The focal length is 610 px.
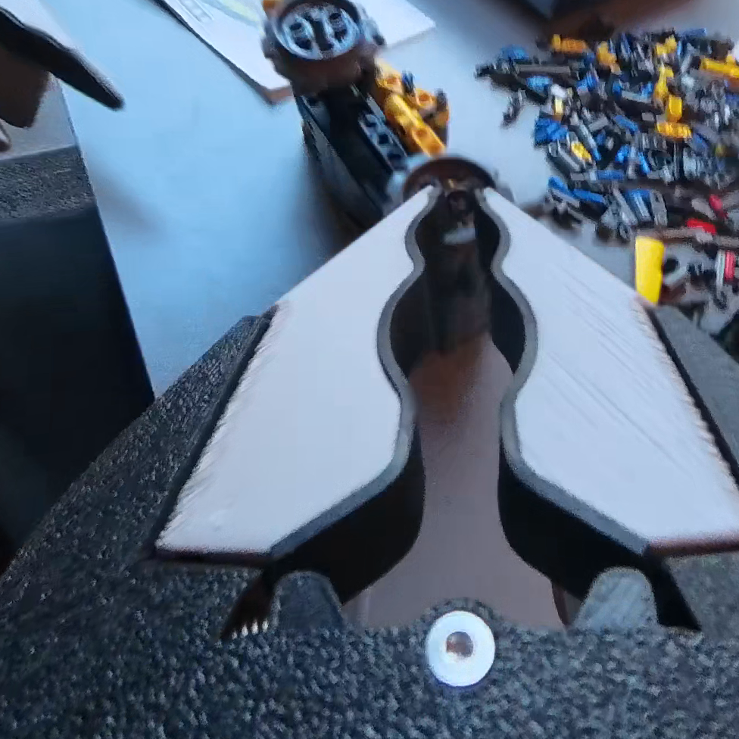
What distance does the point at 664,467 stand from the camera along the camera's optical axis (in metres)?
0.071

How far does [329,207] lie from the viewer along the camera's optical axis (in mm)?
286

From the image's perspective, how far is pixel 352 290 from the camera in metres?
0.102

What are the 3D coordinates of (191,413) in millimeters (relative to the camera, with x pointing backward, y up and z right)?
(-85, -4, -22)

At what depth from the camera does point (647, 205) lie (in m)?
0.293

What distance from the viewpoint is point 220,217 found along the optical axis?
0.919 feet

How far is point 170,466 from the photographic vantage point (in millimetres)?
79

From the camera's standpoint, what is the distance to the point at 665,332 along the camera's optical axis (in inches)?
3.44

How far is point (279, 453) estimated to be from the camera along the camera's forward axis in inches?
3.10

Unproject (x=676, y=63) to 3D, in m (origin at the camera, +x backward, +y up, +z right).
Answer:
(-0.342, 0.199, 0.199)

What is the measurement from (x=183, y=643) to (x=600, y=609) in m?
0.038

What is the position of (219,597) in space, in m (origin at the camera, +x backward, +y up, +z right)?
(-0.067, -0.021, -0.013)

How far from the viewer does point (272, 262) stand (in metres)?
0.272

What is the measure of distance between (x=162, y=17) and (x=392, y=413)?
0.351 m
